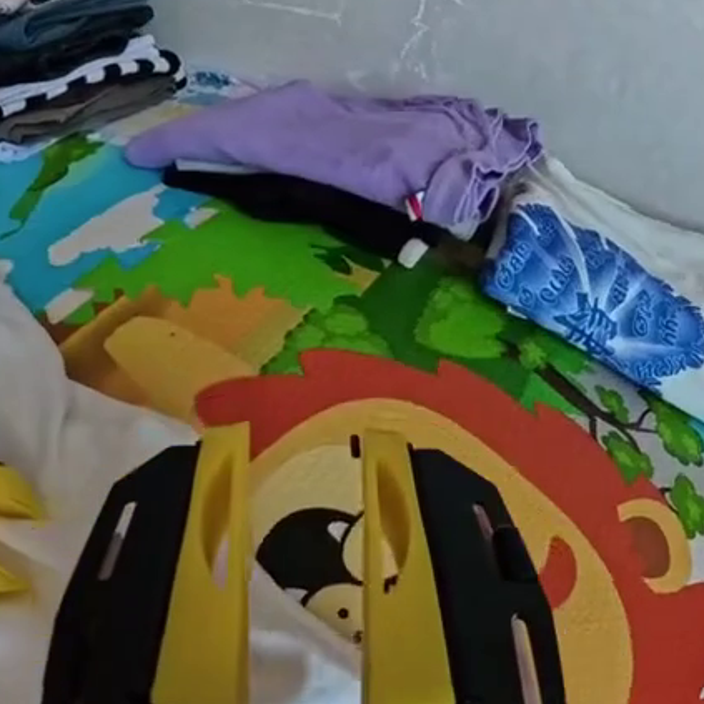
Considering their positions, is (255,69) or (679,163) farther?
(255,69)

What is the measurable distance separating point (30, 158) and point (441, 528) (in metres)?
0.824

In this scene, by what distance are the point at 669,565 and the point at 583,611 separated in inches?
4.53

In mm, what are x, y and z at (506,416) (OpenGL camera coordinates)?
(141, -55, -410)

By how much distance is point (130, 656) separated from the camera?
0.055 m

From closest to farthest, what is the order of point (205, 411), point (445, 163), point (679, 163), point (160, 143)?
point (205, 411)
point (445, 163)
point (160, 143)
point (679, 163)

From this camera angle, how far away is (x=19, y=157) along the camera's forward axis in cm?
60.5

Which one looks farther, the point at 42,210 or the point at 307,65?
the point at 307,65

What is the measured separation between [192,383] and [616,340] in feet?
1.420

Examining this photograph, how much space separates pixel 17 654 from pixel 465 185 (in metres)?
0.528

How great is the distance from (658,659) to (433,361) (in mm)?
321

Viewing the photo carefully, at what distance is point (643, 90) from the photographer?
0.642 m

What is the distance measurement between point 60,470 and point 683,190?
965 millimetres

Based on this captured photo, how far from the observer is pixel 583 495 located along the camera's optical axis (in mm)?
363

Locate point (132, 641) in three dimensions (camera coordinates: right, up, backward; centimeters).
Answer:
(-3.3, -4.3, -5.7)

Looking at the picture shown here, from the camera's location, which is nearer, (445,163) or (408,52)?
(445,163)

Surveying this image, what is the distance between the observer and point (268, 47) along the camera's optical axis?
0.855 metres

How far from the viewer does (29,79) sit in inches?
22.40

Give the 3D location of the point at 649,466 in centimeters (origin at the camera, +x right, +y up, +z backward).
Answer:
(29.8, -10.1, -40.5)

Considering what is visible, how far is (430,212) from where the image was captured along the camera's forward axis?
47.2 cm

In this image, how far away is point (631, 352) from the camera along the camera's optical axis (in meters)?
0.466

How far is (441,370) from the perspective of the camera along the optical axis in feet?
1.428

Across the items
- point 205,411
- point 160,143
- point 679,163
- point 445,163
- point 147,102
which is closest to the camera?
point 205,411
